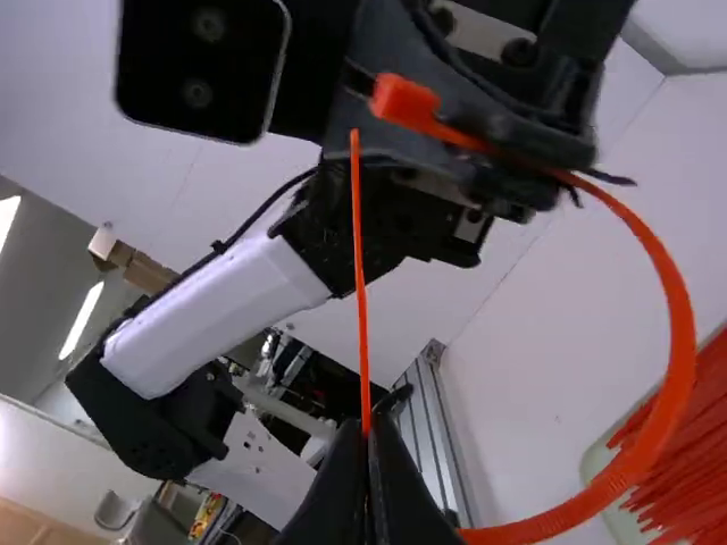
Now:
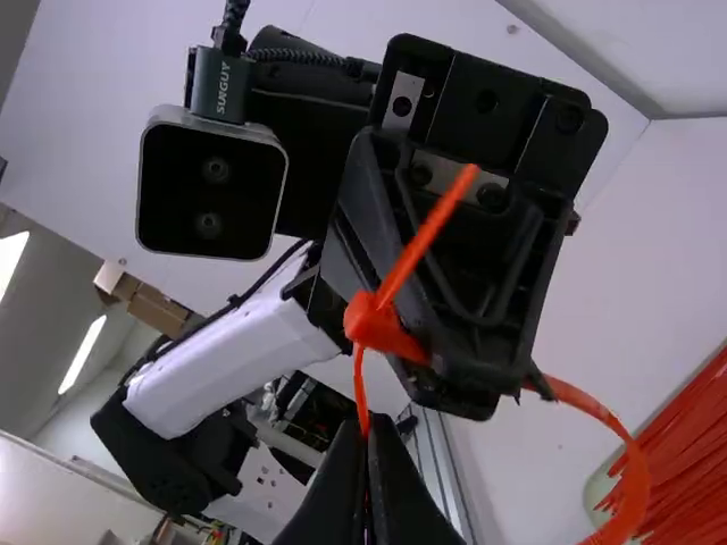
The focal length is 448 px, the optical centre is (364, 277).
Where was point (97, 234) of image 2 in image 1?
[80, 194]
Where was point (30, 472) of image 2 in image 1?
[32, 435]
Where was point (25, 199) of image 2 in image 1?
[2, 156]
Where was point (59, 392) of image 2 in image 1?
[60, 357]
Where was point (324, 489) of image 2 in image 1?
on the gripper
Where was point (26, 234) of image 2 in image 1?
[18, 198]
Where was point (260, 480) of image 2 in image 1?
[247, 445]
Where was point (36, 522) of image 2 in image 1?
[41, 482]
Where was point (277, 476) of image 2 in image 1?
[265, 442]
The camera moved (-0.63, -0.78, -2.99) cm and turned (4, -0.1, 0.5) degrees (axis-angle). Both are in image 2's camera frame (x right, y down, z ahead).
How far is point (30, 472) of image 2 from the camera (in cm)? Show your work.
Match in image 1: (32, 435)
Lens distortion: small
With the camera's turn undone = (32, 435) rotated by (-4, 0.1, -0.5) degrees = (26, 474)
Parallax in x = 26 − 30 = -4 px, too small to triangulate
Depth by eye ≈ 337.0 cm
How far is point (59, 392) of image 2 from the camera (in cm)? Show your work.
Match in image 1: (60, 357)
Lens distortion: small
With the camera's turn undone = (60, 357) rotated by (-4, 0.1, -0.5) degrees = (57, 392)
Parallax in x = 57 − 59 = -2 px, too small to triangulate
Depth by eye ≈ 423.3 cm
